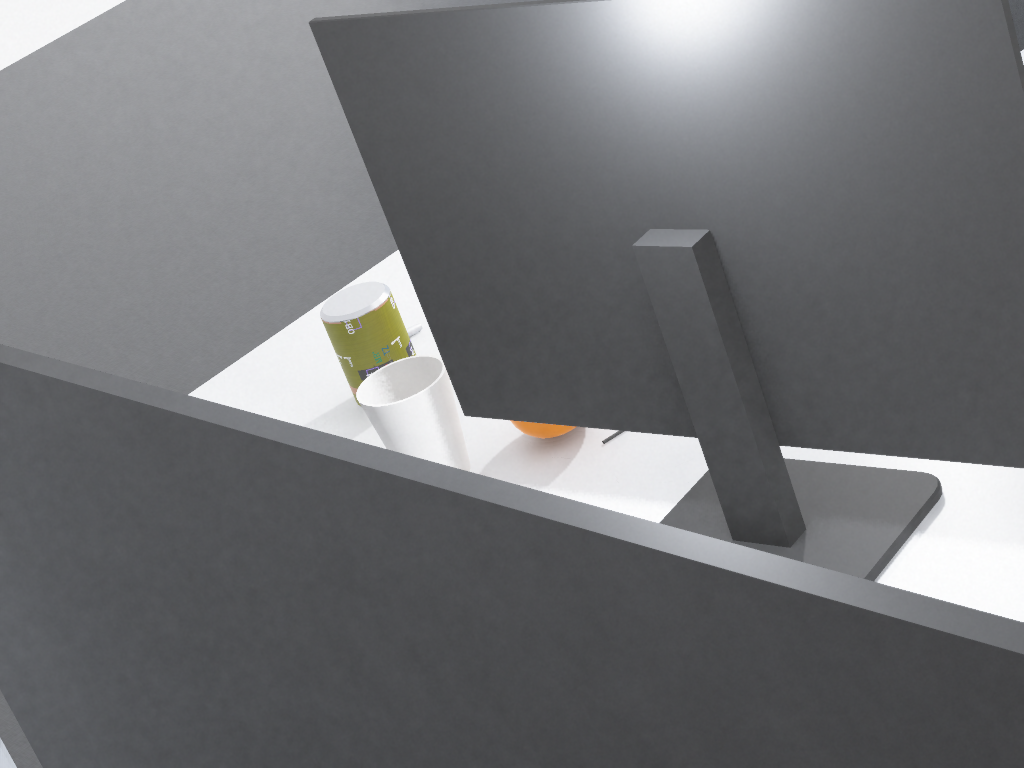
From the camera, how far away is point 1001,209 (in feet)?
4.63

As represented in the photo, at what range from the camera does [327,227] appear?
14.865 feet

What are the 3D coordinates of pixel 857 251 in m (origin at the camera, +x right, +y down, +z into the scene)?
(0.241, -0.092, 1.506)

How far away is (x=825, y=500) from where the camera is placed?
1723mm

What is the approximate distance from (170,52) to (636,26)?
4783 millimetres

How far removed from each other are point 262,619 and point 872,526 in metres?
0.47

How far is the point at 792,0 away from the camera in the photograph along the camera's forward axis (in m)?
1.42

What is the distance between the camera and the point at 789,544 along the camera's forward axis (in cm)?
168.0

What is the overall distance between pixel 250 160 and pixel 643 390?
3468 mm

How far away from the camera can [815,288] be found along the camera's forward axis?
1.55 metres

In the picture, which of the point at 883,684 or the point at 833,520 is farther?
the point at 833,520

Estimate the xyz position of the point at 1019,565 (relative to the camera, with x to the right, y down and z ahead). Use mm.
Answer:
(371, 133, 1581)

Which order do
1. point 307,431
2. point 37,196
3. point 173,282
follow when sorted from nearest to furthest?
1. point 307,431
2. point 173,282
3. point 37,196

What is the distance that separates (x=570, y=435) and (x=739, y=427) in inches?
14.11

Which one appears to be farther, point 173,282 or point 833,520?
point 173,282

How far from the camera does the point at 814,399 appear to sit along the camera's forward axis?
5.292 feet

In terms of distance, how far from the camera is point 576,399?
1779 mm
